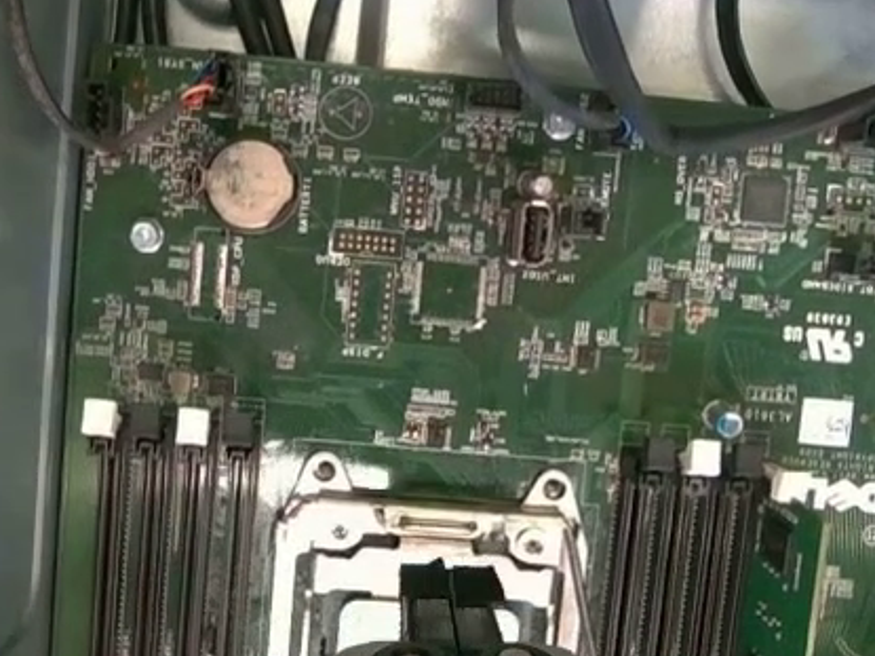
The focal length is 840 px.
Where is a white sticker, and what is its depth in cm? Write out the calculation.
Location: (827, 418)
Opposite edges: (799, 420), (849, 425)
Size in the image = sqrt((849 - 799)**2 + (425 - 420)**2) = 50 px
True size ~ 1.3 cm
Depth = focal length * true size / size in the image = 840 * 1.3 / 50 = 21.8 cm
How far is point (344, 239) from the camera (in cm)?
20.1
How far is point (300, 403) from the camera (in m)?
0.203
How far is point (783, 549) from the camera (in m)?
0.188
